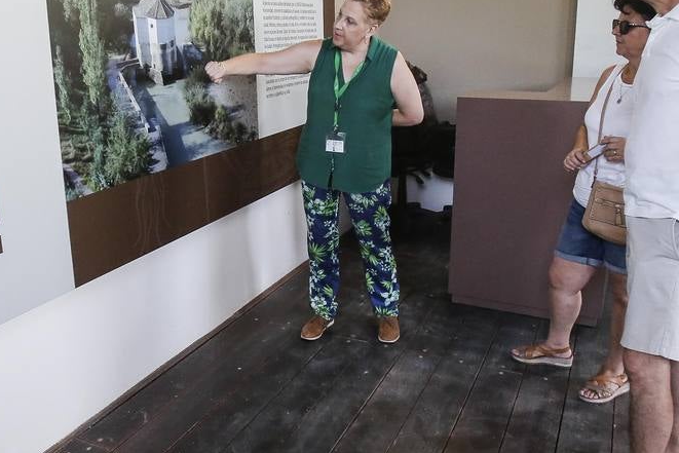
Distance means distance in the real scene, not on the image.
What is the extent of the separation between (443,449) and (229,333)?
1.25 meters

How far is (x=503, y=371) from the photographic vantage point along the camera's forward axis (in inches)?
122

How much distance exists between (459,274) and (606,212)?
129 cm

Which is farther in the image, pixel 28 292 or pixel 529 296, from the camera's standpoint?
pixel 529 296

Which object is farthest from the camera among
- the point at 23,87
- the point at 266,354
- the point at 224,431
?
the point at 266,354

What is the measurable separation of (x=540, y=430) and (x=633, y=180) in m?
1.14

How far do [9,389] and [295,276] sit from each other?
2.07m

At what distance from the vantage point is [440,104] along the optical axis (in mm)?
5086

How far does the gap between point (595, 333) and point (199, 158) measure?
211cm

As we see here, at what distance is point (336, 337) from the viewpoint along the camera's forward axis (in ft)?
10.9

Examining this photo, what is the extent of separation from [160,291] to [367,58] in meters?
1.34

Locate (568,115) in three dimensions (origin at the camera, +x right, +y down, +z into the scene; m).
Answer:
(1.05, -0.52, 3.25)

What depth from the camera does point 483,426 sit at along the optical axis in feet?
8.75

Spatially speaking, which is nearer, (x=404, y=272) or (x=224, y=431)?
(x=224, y=431)

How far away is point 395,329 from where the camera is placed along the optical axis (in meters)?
3.32

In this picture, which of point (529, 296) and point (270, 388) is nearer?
point (270, 388)

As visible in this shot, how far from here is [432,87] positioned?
5.09 meters

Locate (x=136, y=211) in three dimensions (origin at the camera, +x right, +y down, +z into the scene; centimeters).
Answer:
(-79, -6, 251)

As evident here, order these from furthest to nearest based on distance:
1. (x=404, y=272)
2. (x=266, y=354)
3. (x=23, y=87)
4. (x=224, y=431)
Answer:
1. (x=404, y=272)
2. (x=266, y=354)
3. (x=224, y=431)
4. (x=23, y=87)

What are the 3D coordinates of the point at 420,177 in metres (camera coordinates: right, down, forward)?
(0.58, -0.38, 5.09)

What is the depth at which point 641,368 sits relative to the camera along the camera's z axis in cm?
203

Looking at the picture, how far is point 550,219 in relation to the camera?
339cm

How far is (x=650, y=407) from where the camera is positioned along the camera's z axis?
6.77ft
